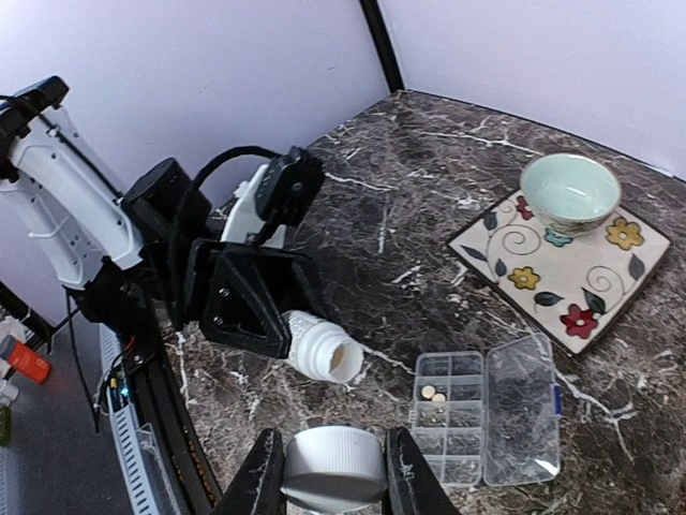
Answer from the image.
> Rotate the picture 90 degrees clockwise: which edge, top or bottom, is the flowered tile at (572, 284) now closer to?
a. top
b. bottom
b
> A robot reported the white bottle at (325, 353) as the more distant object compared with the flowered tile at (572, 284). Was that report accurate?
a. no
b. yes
a
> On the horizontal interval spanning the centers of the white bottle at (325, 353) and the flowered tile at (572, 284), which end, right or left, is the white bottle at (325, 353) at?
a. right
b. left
b
